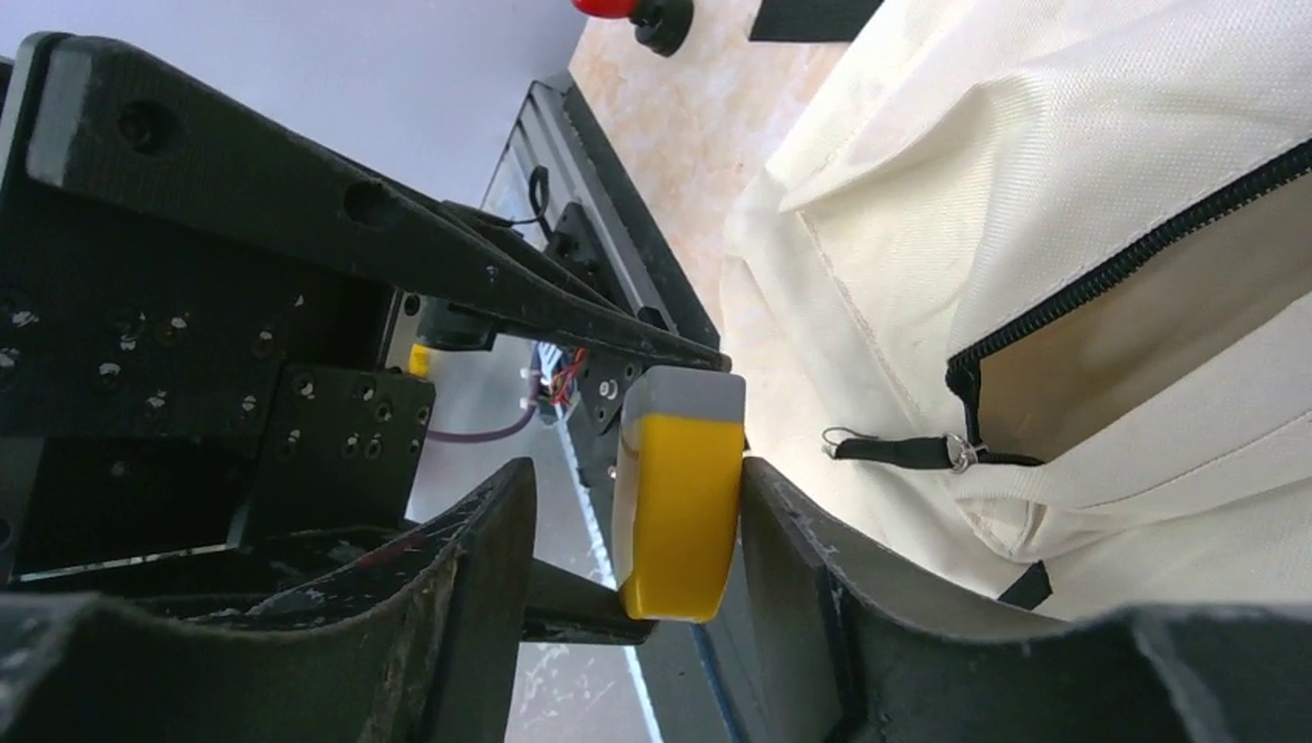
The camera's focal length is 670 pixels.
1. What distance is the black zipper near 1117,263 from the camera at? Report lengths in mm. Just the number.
149
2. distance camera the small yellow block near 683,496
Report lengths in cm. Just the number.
13.1
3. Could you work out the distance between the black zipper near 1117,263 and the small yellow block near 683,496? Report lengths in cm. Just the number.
11.2
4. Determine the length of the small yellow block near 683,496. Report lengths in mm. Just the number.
50
